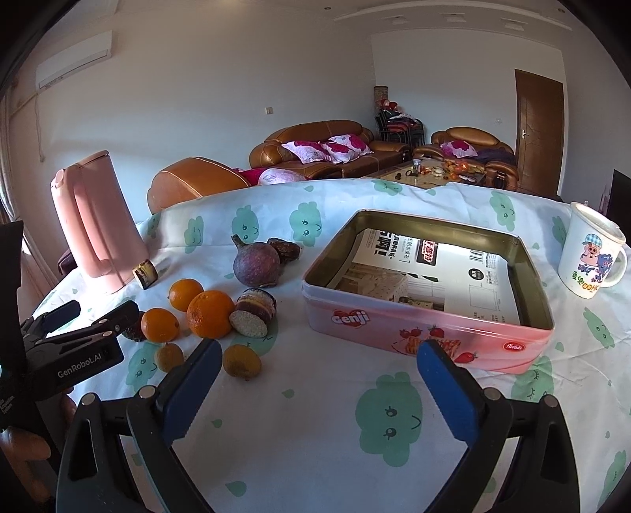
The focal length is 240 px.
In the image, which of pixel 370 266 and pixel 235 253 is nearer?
pixel 370 266

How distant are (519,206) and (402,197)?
0.627 feet

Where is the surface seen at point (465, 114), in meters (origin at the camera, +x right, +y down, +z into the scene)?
(2.440, -2.597, 2.805)

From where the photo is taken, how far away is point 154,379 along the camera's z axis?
0.530 feet

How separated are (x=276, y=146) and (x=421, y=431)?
8.726ft

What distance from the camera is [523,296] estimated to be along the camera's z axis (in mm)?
174

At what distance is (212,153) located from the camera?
210.6cm

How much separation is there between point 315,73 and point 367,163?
1.695m

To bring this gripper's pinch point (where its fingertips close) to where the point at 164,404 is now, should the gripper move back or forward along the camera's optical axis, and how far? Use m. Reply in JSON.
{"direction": "back", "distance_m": 0.074}

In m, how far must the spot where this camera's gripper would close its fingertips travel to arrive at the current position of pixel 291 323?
0.083

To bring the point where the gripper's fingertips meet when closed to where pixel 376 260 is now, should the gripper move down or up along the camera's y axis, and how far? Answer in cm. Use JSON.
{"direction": "up", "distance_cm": 4.9}

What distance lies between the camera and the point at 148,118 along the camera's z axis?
145.1cm

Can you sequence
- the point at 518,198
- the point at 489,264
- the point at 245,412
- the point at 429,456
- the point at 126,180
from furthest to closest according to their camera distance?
the point at 126,180 → the point at 518,198 → the point at 489,264 → the point at 245,412 → the point at 429,456

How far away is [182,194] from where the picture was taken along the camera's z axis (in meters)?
1.115

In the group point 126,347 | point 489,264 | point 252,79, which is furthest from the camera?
point 252,79

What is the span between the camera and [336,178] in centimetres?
217.9

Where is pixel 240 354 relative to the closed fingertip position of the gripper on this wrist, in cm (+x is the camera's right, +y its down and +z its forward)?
(-5.7, 2.3, 3.3)

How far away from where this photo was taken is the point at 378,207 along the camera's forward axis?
0.959ft

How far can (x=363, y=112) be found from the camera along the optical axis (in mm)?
3491

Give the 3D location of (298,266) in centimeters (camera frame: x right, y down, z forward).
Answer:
(-2.3, -0.6, 27.8)

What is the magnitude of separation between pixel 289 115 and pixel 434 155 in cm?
203.3

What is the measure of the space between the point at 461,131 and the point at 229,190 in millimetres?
3652

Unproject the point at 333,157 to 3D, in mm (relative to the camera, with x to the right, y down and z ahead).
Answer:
(167, -1217, 2366)

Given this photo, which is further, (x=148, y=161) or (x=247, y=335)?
(x=148, y=161)

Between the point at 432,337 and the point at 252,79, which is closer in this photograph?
the point at 432,337

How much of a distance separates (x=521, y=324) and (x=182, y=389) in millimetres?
247

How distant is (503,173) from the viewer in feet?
7.300
